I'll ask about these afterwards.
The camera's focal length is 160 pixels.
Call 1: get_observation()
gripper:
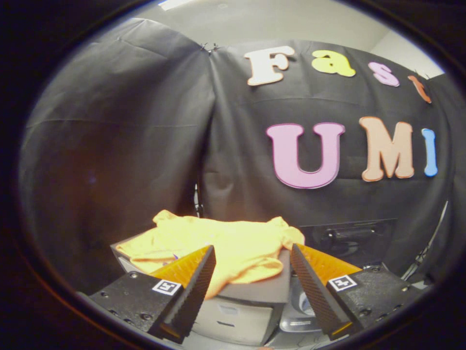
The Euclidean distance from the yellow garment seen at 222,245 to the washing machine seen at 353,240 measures 36.4 centimeters.
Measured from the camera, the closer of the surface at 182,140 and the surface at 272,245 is the surface at 272,245.
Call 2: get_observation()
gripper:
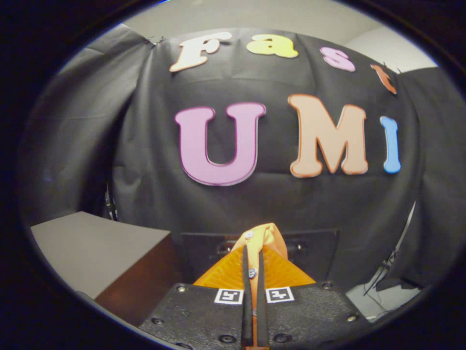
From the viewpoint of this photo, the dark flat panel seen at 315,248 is 27.1 centimeters away.
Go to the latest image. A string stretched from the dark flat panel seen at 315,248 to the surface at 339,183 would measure 29.8 centimeters.
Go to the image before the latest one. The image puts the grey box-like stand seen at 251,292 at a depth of 15.7 centimeters.
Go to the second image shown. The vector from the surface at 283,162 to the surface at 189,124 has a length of 33.8 centimeters.
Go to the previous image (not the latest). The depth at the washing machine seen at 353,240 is 31.5 centimeters.
